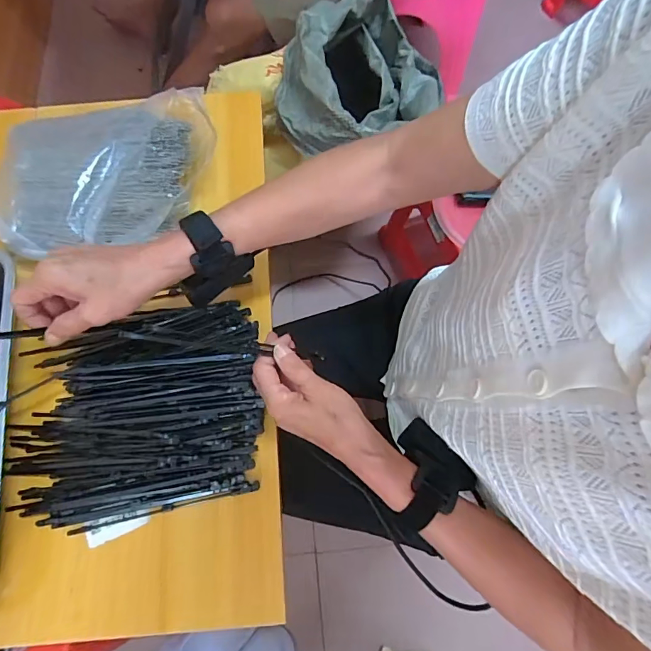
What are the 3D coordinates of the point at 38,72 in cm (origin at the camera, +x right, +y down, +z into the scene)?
(-94.3, -83.2, 132.2)

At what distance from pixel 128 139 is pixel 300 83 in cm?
25.9

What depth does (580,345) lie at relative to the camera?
22.7 centimetres

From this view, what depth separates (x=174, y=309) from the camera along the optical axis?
0.429 metres

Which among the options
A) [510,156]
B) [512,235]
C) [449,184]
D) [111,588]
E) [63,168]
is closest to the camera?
[510,156]

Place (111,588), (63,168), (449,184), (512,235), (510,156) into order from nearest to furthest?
1. (510,156)
2. (512,235)
3. (449,184)
4. (111,588)
5. (63,168)

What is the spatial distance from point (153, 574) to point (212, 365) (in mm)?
192

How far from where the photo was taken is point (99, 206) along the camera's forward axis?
0.450m

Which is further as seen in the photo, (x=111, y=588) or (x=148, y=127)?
(x=148, y=127)

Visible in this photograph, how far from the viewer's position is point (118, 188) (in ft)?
1.509

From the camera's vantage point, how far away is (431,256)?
103.3 centimetres

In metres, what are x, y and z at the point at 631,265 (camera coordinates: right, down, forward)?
(0.129, -0.026, 0.180)

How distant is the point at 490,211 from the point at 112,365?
0.356 m

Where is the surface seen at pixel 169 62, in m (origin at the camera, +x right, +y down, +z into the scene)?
(-0.447, -0.752, 1.158)

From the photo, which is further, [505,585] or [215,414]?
[215,414]

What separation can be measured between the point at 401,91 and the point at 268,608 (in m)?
0.784

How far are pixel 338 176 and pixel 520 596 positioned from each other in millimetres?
334

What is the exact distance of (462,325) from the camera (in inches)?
13.39

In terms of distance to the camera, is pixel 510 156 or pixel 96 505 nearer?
pixel 510 156

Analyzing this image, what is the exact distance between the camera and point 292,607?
868 millimetres

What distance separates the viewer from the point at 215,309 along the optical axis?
0.429 meters

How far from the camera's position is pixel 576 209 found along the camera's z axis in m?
0.231

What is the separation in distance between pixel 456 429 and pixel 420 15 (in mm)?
990
